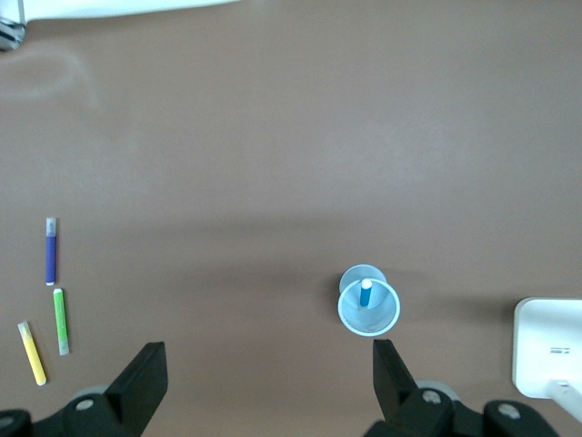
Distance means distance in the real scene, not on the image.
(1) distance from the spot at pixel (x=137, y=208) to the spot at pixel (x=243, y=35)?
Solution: 362 millimetres
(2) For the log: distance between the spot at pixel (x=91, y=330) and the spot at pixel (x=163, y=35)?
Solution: 572 millimetres
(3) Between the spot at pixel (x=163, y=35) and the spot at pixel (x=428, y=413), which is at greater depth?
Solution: the spot at pixel (x=163, y=35)
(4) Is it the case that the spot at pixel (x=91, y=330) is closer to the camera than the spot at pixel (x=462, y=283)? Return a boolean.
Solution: false
